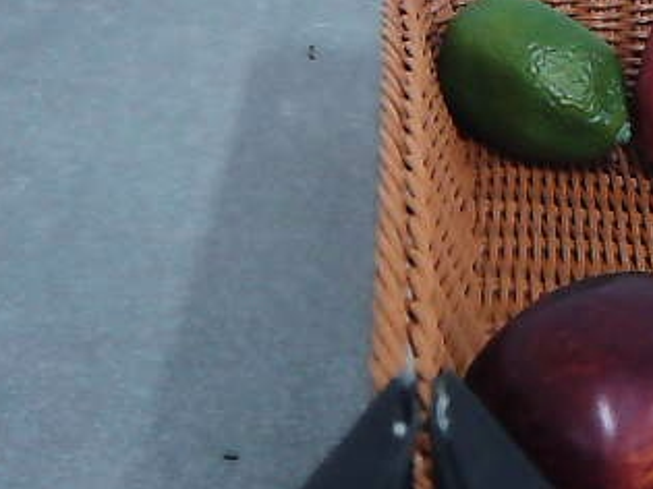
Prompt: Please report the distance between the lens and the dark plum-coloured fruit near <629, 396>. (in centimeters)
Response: 19.5 centimeters

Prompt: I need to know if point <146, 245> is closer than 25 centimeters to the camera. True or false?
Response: false

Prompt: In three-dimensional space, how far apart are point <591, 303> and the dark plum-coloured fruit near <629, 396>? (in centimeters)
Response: 2.5 centimeters

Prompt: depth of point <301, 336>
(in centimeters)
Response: 30.4 centimeters

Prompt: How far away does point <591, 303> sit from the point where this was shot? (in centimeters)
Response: 21.2 centimeters

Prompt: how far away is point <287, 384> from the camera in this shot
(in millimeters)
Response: 288 millimeters

